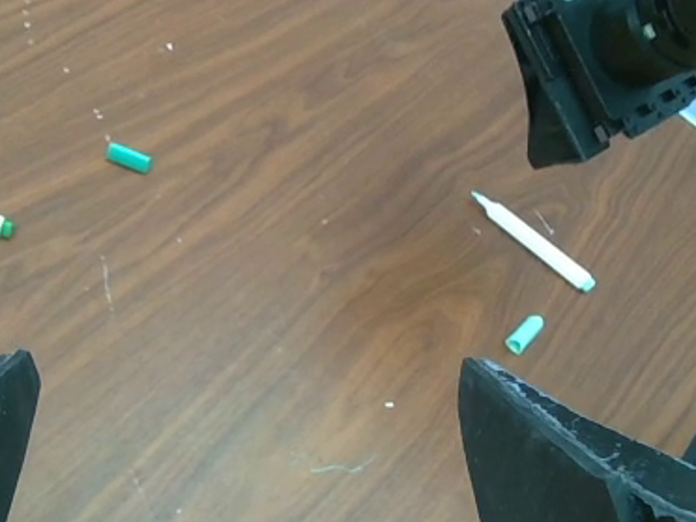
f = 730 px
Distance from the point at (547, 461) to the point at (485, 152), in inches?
20.7
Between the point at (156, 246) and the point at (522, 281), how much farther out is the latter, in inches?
2.9
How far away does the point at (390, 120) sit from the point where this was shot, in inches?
23.5
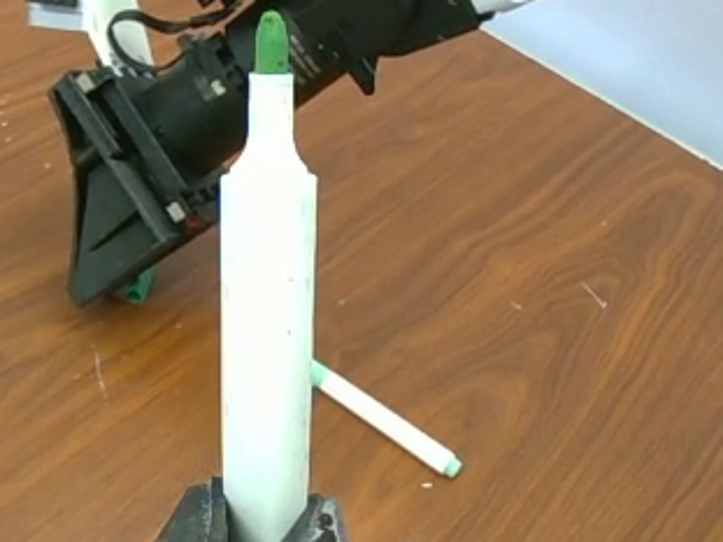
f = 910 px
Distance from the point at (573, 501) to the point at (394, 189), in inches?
10.6
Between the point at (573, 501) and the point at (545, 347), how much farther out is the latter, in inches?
3.3
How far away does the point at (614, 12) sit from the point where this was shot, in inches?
33.6
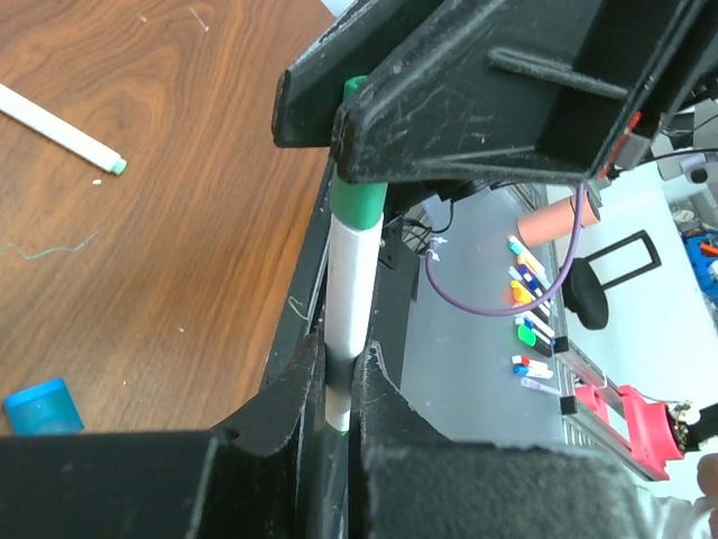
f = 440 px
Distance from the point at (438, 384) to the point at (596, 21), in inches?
16.8
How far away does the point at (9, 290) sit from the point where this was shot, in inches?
9.0
